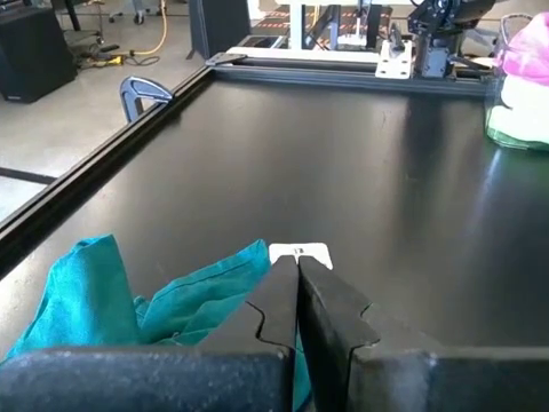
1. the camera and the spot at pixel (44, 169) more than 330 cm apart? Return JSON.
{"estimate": false}
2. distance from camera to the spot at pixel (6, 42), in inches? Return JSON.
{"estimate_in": 102.6}
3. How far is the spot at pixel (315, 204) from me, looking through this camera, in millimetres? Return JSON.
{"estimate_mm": 368}
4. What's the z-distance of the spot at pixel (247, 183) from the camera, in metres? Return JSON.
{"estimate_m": 0.401}
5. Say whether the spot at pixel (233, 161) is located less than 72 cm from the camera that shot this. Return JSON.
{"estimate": true}
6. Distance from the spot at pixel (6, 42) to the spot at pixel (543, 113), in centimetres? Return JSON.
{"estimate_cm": 330.7}
